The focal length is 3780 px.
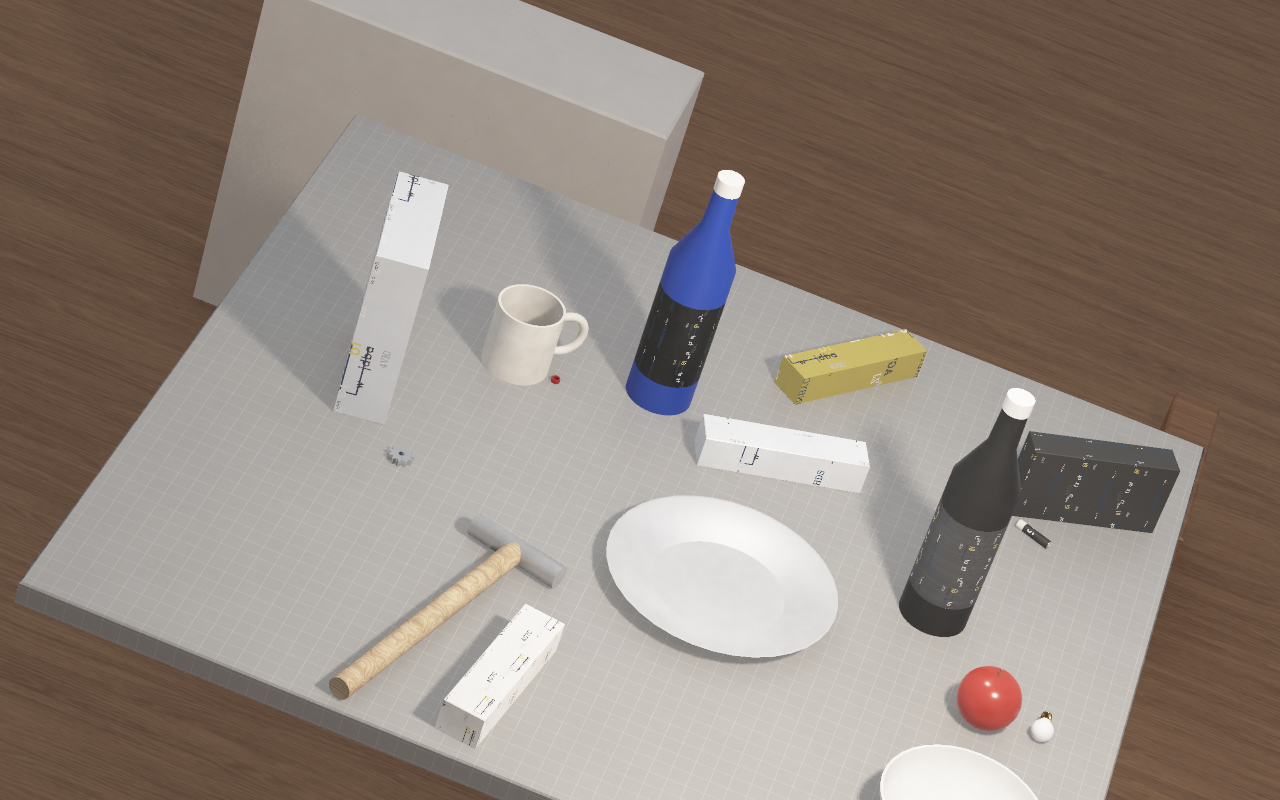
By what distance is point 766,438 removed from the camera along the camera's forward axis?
4.16 metres

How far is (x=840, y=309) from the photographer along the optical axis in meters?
4.46

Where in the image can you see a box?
(850, 366)

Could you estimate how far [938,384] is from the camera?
4.39 metres

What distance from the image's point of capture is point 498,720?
3.74 m

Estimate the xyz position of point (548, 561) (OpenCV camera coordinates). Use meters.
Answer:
(-0.095, 0.167, 3.911)

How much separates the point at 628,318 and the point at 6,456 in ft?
4.07

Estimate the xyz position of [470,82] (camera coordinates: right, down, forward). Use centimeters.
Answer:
(-23.6, -44.3, 526.9)

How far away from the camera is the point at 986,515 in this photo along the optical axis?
3.92m

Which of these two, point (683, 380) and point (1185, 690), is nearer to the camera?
point (683, 380)

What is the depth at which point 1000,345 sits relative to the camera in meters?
6.07

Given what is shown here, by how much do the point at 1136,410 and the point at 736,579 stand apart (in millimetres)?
2141

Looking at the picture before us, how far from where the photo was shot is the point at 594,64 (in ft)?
17.48

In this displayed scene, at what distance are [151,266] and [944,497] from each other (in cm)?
200.8

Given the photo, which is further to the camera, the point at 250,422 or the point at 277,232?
the point at 277,232

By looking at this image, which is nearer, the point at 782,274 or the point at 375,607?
the point at 375,607

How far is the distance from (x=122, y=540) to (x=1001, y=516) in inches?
35.70

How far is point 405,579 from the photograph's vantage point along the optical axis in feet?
12.70

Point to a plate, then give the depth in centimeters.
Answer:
[722,576], 400.3 centimeters
